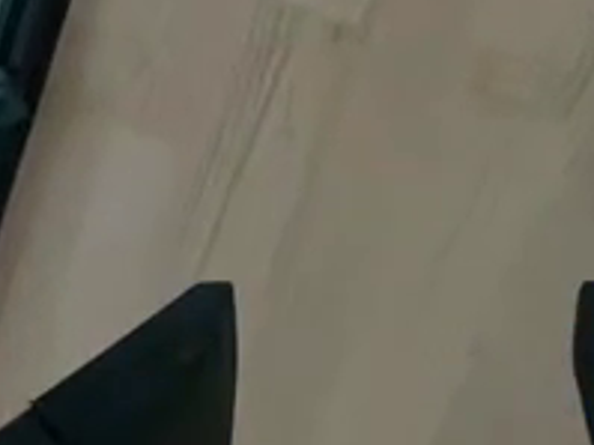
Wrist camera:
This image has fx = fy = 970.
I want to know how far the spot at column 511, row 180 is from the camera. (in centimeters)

34.1 cm

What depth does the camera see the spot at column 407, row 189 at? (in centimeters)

35.8 cm

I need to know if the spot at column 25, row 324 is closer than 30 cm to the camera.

no

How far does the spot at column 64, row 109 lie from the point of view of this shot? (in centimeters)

41.7 cm

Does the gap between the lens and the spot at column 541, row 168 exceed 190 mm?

yes

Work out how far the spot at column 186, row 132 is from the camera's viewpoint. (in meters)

0.393 m

